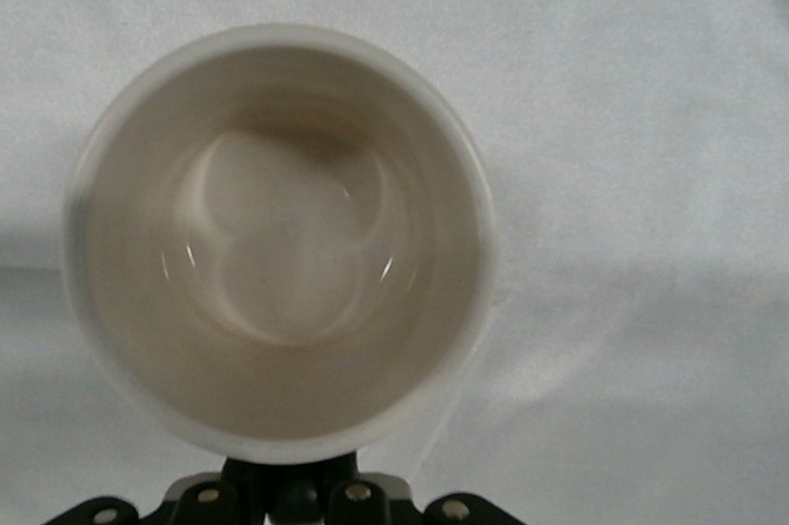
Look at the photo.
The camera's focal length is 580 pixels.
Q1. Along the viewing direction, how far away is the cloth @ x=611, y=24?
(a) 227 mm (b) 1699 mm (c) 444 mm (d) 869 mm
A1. a

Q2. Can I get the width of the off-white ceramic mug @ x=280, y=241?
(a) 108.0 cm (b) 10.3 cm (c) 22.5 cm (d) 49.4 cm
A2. b

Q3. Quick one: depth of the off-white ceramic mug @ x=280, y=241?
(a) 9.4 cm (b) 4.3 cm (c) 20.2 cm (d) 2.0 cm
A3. c

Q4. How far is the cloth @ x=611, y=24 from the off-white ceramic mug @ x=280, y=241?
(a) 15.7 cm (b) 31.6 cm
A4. a

